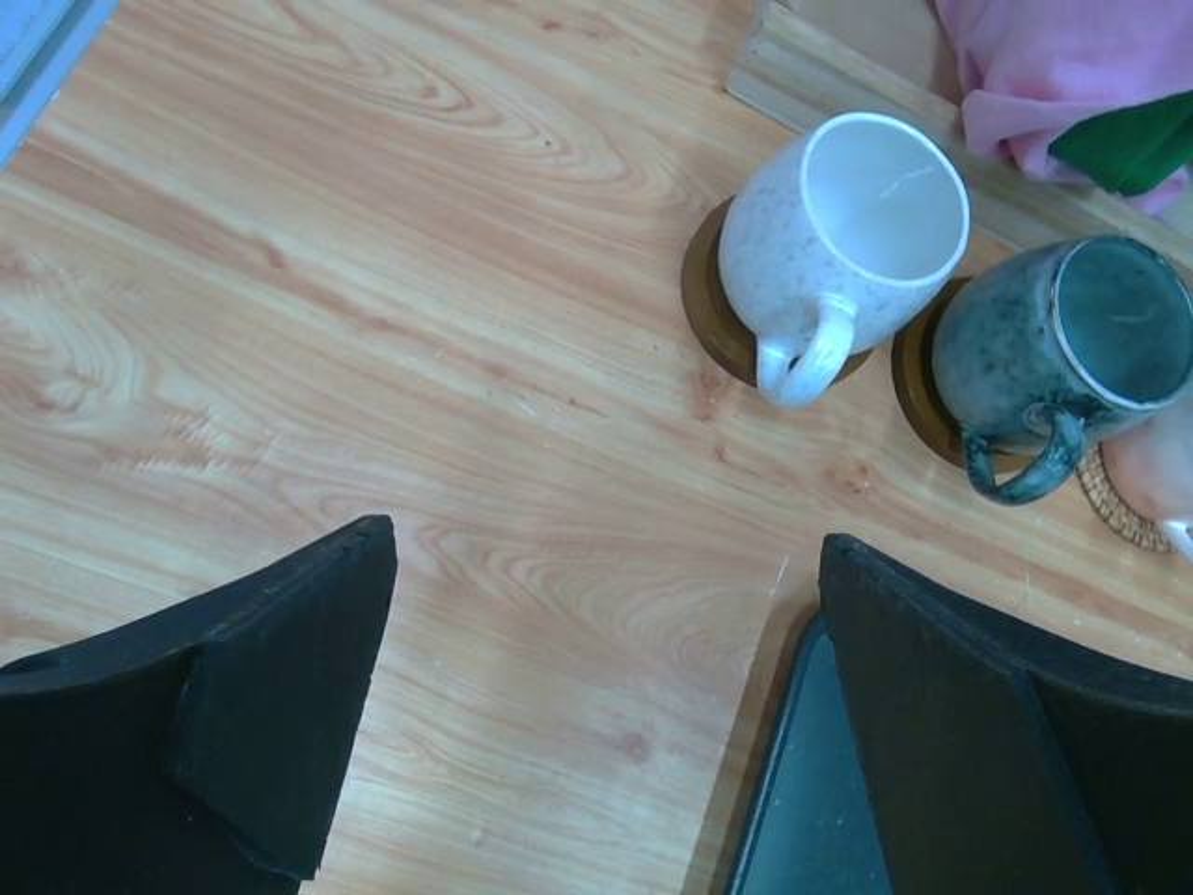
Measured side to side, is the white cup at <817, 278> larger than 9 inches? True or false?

false

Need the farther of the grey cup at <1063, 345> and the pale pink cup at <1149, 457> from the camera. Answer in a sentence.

Of the grey cup at <1063, 345> and the pale pink cup at <1149, 457>, the more remote from the camera is the pale pink cup.

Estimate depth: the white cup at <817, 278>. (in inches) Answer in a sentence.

The camera is separated from the white cup at <817, 278> by 11.3 inches.

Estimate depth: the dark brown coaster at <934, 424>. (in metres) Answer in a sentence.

From the viewpoint of this photo, the dark brown coaster at <934, 424> is 0.376 metres away.

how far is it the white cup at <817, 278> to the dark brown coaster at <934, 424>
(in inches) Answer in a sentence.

The Euclidean distance from the white cup at <817, 278> to the dark brown coaster at <934, 424> measures 5.3 inches.

